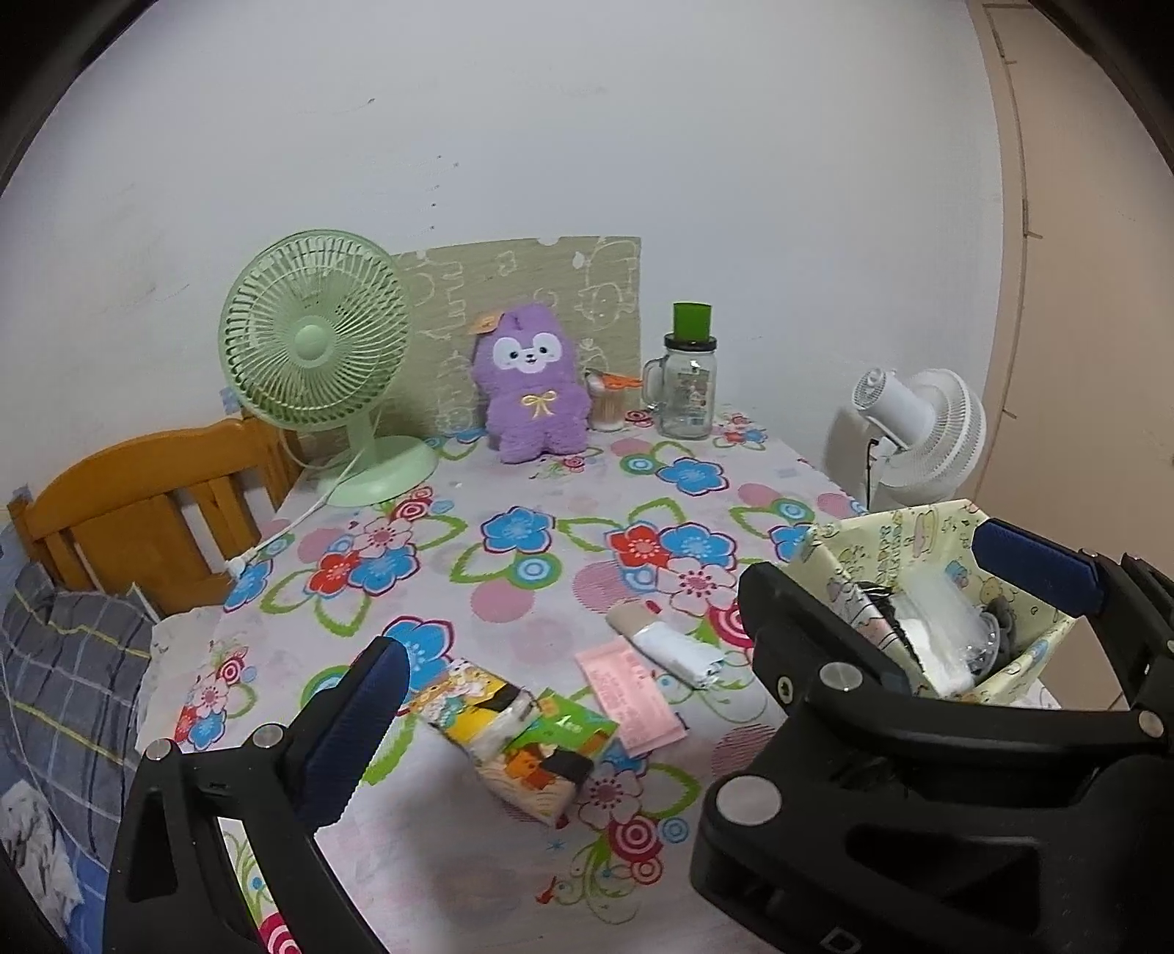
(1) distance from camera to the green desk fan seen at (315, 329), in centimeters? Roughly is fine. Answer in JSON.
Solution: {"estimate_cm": 34}
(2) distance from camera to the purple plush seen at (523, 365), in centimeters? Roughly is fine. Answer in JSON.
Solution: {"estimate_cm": 55}
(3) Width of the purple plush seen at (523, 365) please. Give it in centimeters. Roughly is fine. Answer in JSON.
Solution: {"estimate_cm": 12}
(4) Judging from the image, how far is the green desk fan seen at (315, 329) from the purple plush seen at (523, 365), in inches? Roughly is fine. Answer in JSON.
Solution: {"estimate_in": 11}
